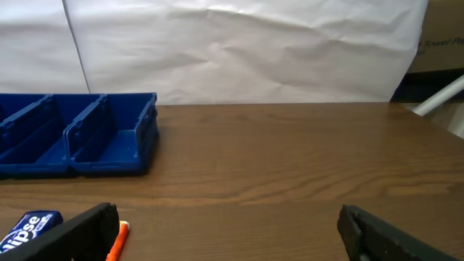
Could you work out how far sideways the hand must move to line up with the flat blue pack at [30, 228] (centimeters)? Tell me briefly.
Best guess: 21.3 centimetres to the left.
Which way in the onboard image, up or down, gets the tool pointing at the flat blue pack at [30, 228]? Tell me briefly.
Looks like down.
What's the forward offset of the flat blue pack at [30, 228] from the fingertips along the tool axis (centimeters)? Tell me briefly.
Close to 9.3 centimetres.
